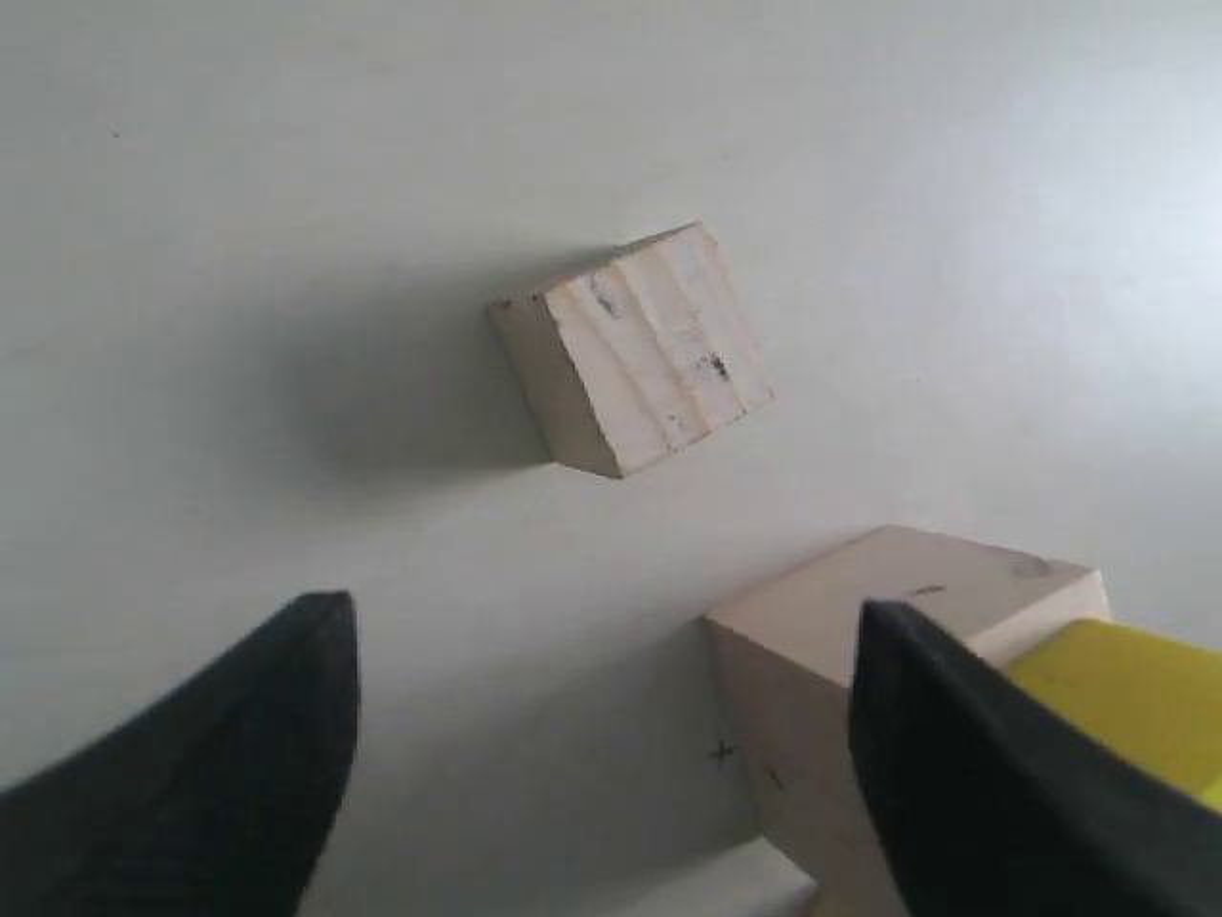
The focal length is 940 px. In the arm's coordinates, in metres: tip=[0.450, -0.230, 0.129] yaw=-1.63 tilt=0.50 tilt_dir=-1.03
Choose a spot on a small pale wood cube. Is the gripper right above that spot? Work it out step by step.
Small pale wood cube: at (634, 354)
Going straight down, the gripper lands at: (386, 491)
Offset right in the image ≈ 0.052 m
Offset up in the image ≈ 0.037 m
Image right, in the arm's axes = (cos(yaw), sin(yaw)) = (cos(-1.63), sin(-1.63)) = (-0.059, -0.998)
Image up, in the arm's axes = (-sin(yaw), cos(yaw)) = (0.998, -0.059)
Move = offset right * image right + offset up * image up = 0.052 * (-0.059, -0.998) + 0.037 * (0.998, -0.059) = (0.034, -0.054) m
New position = tip + move = (0.450, -0.230) + (0.034, -0.054) = (0.484, -0.284) m
Distance to move = sqrt(0.034^2 + (-0.054)^2) = 0.064 m
Lined up (within 0.02 m)? 0.064 >= 0.02, so no
